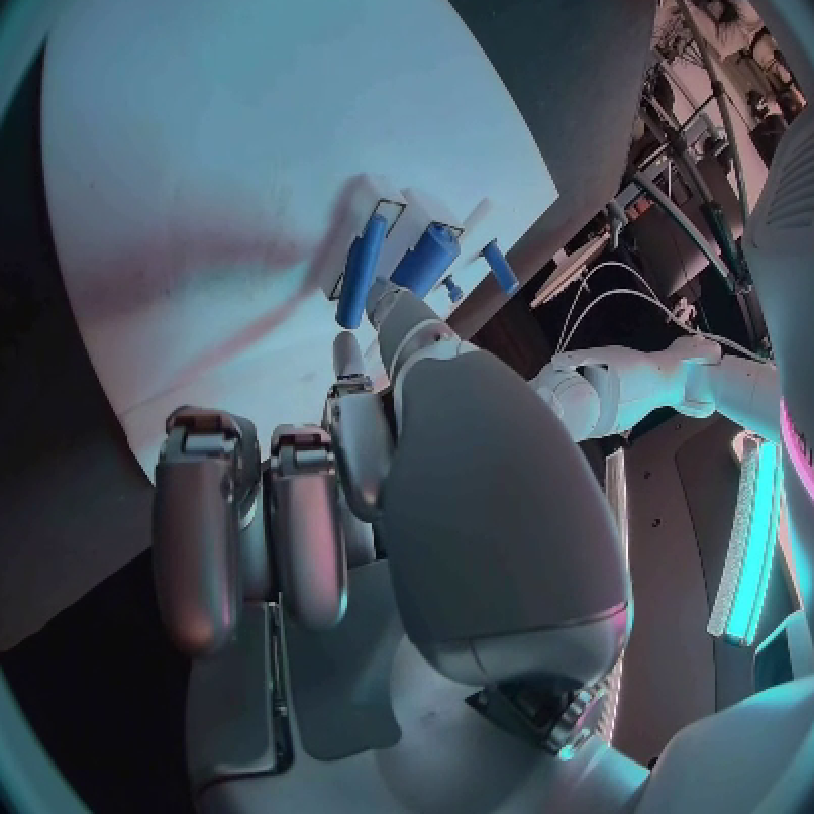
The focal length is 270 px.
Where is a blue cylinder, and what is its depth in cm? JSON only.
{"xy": [425, 257], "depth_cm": 14.2}
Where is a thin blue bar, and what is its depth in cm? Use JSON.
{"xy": [364, 271], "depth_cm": 12.3}
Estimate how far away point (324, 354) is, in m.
0.219
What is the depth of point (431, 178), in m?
0.131
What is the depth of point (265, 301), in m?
0.123
